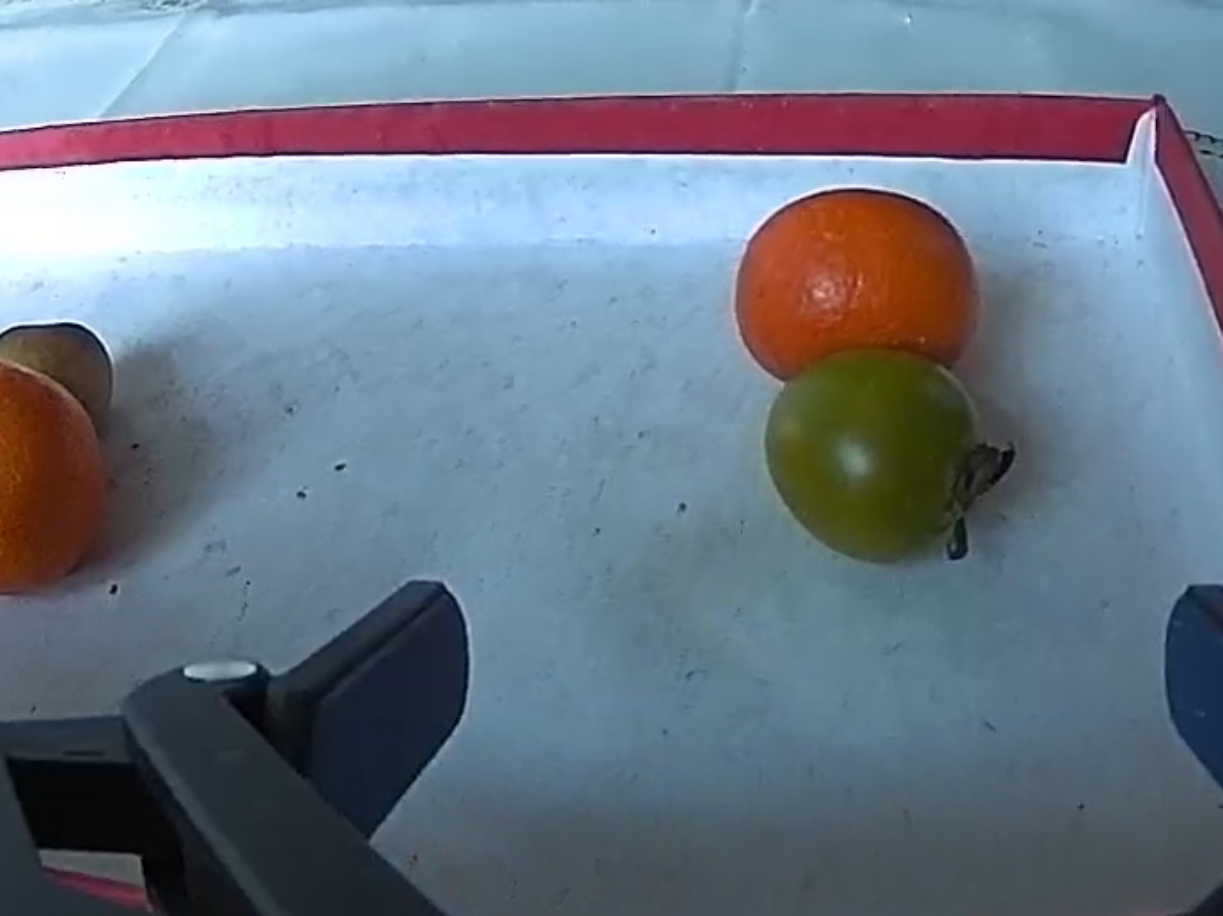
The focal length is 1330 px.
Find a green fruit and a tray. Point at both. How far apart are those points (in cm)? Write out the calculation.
Green fruit: pixel (878, 458), depth ≈ 20.1 cm
Tray: pixel (415, 337), depth ≈ 27.0 cm
Difference in the image plane ≈ 9.5 cm
Depth difference = 27.0 − 20.1 = 6.9 cm
Distance = √(difference in the image plane² + depth difference²) = √(9.5² + 6.9²) = 11.7 cm
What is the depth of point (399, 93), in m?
0.374
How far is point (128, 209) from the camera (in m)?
0.299
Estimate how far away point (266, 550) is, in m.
0.221
